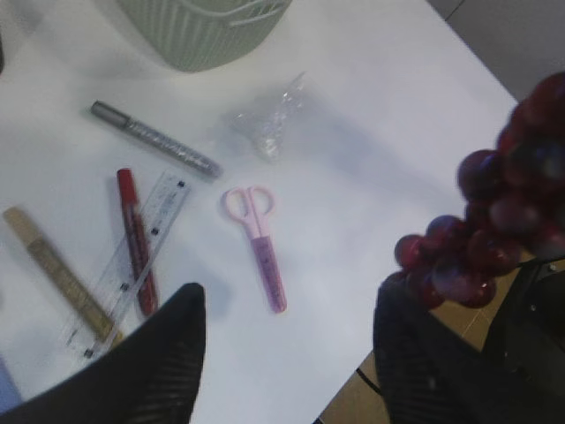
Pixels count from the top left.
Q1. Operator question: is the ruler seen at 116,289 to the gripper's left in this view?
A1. Yes

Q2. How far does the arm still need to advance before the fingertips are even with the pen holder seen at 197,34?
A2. About 32.6 centimeters.

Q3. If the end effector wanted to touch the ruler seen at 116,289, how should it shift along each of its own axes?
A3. Measured from the fingertips in the end effector's frame, the ruler seen at 116,289 lies 12.9 centimeters left, 11.1 centimeters down and 18.2 centimeters forward.

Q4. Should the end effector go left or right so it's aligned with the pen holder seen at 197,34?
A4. Easy: left.

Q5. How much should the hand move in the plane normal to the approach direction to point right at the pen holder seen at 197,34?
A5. The gripper should go 8.3 centimeters left and 6.8 centimeters up.

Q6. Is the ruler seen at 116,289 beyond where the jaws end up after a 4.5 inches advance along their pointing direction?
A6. Yes

